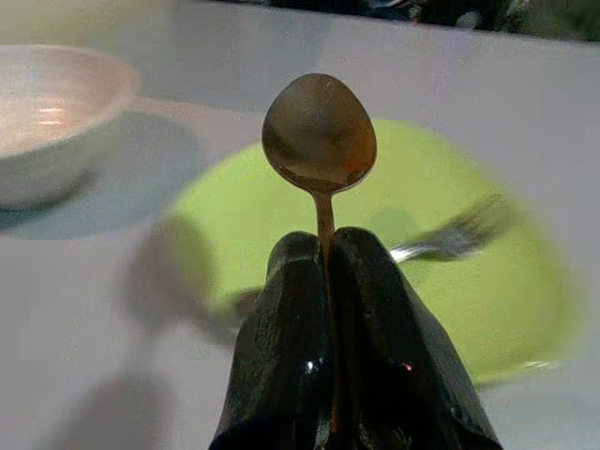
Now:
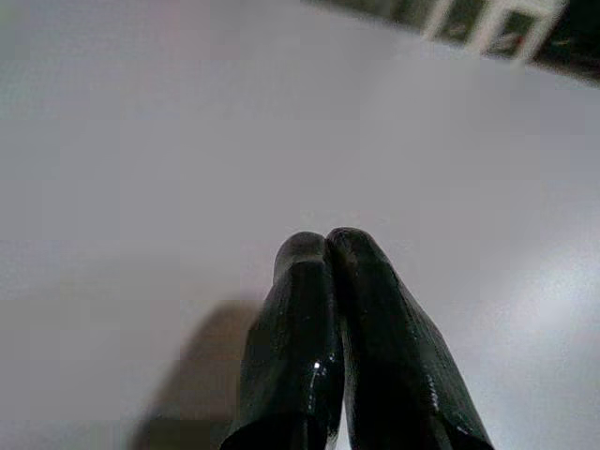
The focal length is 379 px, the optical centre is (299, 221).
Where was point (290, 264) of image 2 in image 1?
on the gripper
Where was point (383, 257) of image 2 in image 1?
on the gripper
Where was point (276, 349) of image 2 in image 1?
on the gripper
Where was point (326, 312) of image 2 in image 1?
on the gripper
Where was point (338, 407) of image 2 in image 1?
on the gripper
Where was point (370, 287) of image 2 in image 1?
on the gripper
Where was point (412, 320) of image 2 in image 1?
on the gripper
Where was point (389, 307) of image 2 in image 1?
on the gripper
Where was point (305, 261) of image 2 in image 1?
on the gripper
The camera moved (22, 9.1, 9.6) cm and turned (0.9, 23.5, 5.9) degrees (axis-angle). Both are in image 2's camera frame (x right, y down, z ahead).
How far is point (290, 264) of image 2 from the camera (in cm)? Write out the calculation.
Same point in image 1: it moves with the camera, so can't triangulate
Depth: about 7.7 cm
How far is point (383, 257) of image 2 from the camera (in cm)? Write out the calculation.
Same point in image 1: it moves with the camera, so can't triangulate
Depth: about 8.2 cm
